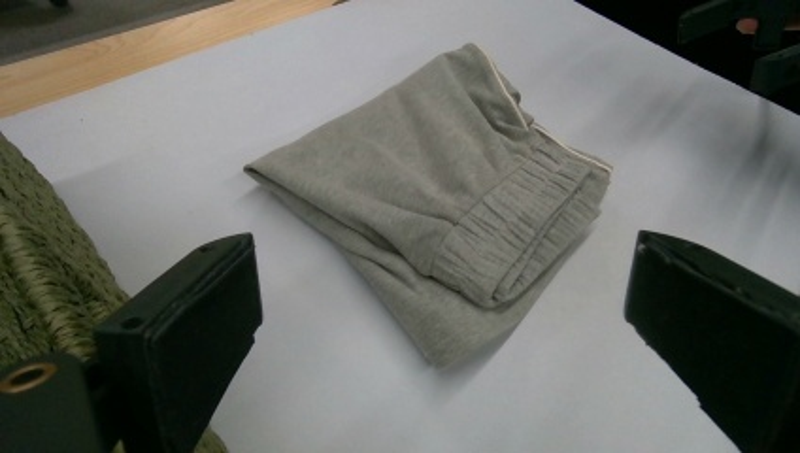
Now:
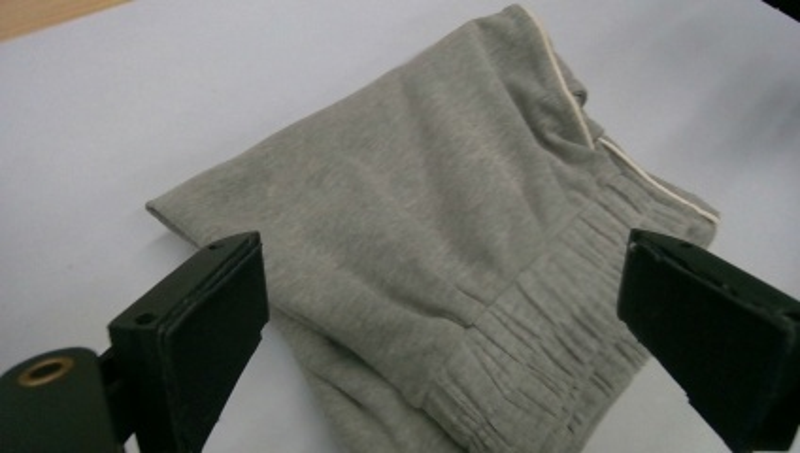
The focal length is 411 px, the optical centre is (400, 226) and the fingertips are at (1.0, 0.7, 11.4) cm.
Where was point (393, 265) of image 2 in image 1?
[405, 194]
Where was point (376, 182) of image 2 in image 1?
[388, 153]
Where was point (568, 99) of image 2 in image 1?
[508, 98]
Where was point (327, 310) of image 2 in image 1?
[369, 214]
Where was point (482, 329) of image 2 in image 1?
[463, 225]
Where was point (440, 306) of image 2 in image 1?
[437, 214]
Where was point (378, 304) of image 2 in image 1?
[400, 210]
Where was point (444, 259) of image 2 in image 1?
[436, 193]
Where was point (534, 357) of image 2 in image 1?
[495, 240]
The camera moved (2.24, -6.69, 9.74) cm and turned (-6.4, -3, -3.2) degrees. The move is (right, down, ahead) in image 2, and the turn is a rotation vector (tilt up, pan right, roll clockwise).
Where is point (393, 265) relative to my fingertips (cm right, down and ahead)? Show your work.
Same point in image 1: (405, 194)
Lens distortion: small
Corrected for the turn = (405, 194) rotated by (6.4, 3, 3.2) degrees = (430, 148)
Parallax in y = 148 - 265 = -117 px
Pixels from centre = 148 - 226 = -78 px
Depth = (focal length × move down - pixels from centre × move ahead) / parallax = (411 × (-6.69) - (-78) × 9.74) / (-117) = (-2749.59 - (-759.72)) / (-117) = -1989.87 / (-117) = 17.0 cm
Right of the camera = (x - centre x) × depth / focal length = (393 - 400) × 17.0 / 411 = -0.3 cm
Down from the camera = (y - centre y) × depth / focal length = (265 - 226) × 17.0 / 411 = 1.6 cm
From the fingertips = (right, down, depth) - fingertips = (-0.3, 1.6, 17.0) - (1.0, 0.7, 11.4) = (-1.3, 0.9, 5.6) cm
Between the fingers? no
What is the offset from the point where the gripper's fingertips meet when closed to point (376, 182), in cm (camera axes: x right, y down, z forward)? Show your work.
Same point in image 1: (388, 153)
Lens distortion: small
Corrected for the turn = (388, 153) rotated by (6.4, 3, 3.2) degrees = (415, 105)
Parallax in y = 105 - 182 = -77 px
Pixels from centre = 105 - 226 = -121 px
Depth = (focal length × move down - pixels from centre × move ahead) / parallax = (411 × (-6.69) - (-121) × 9.74) / (-77) = (-2749.59 - (-1178.54)) / (-77) = -1571.05 / (-77) = 20.4 cm
Right of the camera = (x - centre x) × depth / focal length = (376 - 400) × 20.4 / 411 = -1.2 cm
Down from the camera = (y - centre y) × depth / focal length = (182 - 226) × 20.4 / 411 = -2.2 cm
From the fingertips = (right, down, depth) - fingertips = (-1.2, -2.2, 20.4) - (1.0, 0.7, 11.4) = (-2.2, -2.9, 9.0) cm
Between the fingers? no
